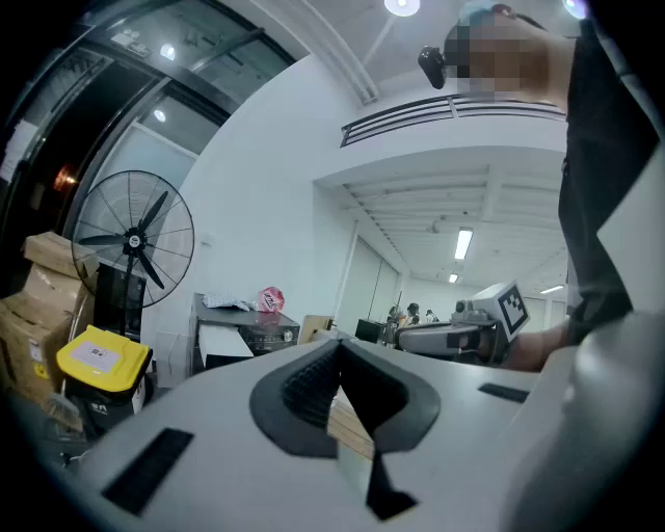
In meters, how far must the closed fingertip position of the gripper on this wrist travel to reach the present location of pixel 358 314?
3.559

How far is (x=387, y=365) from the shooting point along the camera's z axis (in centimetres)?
7.0

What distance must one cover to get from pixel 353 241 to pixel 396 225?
3.293 ft

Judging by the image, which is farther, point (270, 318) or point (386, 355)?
point (270, 318)

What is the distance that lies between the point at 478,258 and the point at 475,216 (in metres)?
1.743

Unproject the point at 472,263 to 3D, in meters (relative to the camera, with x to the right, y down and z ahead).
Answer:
(3.436, -0.033, 3.187)

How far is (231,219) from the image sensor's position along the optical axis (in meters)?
1.200

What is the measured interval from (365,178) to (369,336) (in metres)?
2.296

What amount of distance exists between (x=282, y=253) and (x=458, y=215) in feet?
8.245

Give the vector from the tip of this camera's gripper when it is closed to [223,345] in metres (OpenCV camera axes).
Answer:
(-0.442, 0.263, 0.388)

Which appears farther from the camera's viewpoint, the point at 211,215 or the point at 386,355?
the point at 211,215

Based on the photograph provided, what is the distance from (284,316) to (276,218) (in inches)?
39.96

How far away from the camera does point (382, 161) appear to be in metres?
1.365

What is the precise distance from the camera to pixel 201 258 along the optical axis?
3.433ft

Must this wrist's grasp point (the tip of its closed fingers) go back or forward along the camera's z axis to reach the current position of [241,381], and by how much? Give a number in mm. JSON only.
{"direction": "back", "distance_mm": 61}

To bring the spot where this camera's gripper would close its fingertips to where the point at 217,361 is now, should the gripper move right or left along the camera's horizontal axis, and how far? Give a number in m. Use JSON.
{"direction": "left", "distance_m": 0.420}

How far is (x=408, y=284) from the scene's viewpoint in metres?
5.240

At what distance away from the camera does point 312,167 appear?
1.834 meters

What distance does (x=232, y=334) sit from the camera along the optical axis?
24.16 inches

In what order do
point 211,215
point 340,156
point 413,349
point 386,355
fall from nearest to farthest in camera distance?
point 386,355 < point 413,349 < point 211,215 < point 340,156

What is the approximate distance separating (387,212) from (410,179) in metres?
0.940

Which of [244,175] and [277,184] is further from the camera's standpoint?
[277,184]

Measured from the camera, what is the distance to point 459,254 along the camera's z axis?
2.432 metres

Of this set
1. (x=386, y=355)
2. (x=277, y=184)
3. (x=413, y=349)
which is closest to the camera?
(x=386, y=355)

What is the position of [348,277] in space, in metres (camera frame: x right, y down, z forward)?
(0.259, 0.251, 2.946)

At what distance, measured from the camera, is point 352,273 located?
10.006 feet

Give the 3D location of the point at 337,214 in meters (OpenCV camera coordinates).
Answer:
(0.034, -0.771, 2.335)
